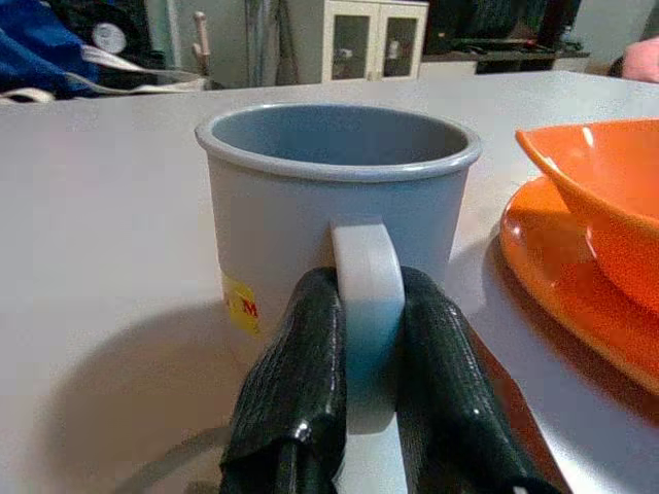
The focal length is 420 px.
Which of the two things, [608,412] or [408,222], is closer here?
[408,222]

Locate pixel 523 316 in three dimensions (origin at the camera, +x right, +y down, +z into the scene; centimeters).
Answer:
(8.4, 3.1, 18.4)

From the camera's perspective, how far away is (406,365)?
0.075 meters

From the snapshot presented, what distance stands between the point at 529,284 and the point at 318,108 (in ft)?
0.397

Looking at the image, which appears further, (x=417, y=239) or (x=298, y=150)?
(x=298, y=150)

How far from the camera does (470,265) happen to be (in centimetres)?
21.7

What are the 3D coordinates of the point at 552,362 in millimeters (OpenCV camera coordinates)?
(84, 45, 160)

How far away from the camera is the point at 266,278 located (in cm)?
11.9

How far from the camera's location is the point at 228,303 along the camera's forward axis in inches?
5.63

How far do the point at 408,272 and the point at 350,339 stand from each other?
0.077 feet

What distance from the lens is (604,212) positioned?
146 millimetres

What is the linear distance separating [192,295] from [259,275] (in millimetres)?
79

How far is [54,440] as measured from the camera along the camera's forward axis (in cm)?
12.5

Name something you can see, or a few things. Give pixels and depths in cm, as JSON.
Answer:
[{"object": "small yellow label", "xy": [242, 306], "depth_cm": 13.3}]

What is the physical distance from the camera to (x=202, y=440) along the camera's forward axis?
0.127 meters

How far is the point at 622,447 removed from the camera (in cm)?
13.3

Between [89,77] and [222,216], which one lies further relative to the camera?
[89,77]

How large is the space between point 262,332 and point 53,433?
70 millimetres
